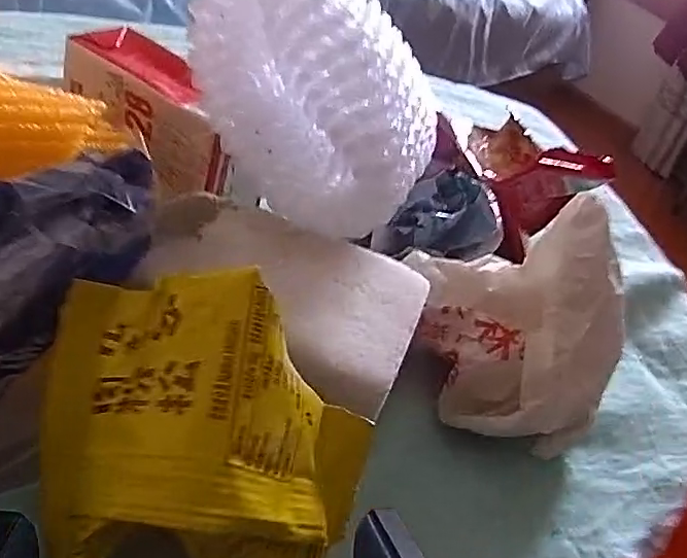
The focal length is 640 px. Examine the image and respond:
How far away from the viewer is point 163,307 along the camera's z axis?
0.111 meters

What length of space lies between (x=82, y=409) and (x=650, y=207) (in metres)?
2.153

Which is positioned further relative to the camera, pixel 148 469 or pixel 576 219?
pixel 576 219

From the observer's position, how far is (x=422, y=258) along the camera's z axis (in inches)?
7.40

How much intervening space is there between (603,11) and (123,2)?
97.42 inches

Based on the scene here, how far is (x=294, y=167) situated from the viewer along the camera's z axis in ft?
0.532

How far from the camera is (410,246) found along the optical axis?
8.62 inches

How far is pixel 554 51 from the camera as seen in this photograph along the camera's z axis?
1489 millimetres

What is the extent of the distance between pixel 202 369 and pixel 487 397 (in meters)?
0.093

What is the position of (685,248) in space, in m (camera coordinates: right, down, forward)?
(1.088, -0.125, 1.799)

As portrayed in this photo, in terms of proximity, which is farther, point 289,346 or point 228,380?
point 289,346

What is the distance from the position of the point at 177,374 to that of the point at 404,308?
0.076 metres

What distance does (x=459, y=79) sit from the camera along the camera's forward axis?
1.069 metres

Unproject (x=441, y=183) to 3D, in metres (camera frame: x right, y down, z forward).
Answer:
(0.036, -0.035, 0.228)

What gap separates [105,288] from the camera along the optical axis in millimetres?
118

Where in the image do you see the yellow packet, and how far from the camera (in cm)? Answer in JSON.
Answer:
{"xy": [191, 424], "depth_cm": 9.7}

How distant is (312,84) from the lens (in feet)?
0.512
